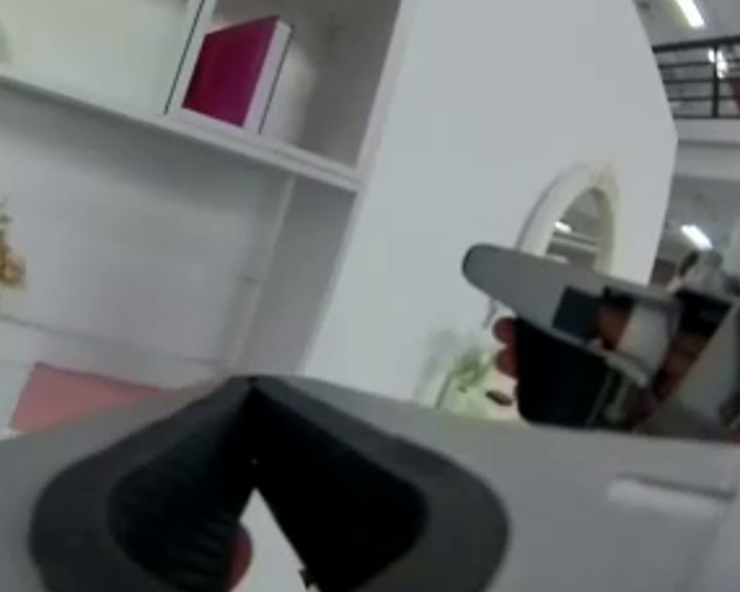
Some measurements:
The front-to-back separation from the spot at pixel (104,345) back to the spot at pixel (578,200) is 68.0 centimeters.
The camera sees the magenta book at (236,78) at a depth of 44.2 centimeters.
The spot at pixel (262,308) lies at roughly 75.0 centimeters from the camera.
The spot at pixel (146,383) has a depth from the camera of 71.1 centimeters.
The distance between the camera and the spot at pixel (89,208) comes out to 54.4 centimeters.
From the camera's viewpoint, the closer of the spot at pixel (9,76) and the spot at pixel (441,65) is the spot at pixel (9,76).
The spot at pixel (104,345) lies at a distance from the magenta book at (236,78) of about 55.4 centimeters.
